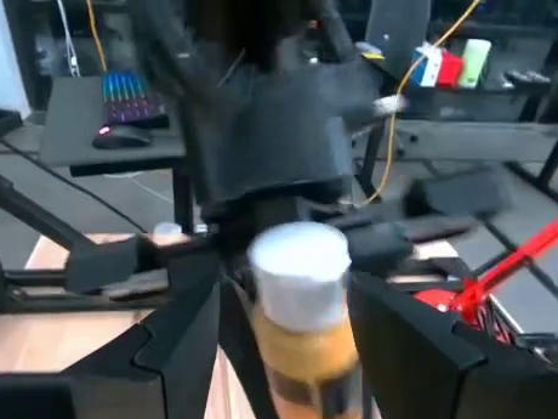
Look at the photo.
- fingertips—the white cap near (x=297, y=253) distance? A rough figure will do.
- about 12 mm
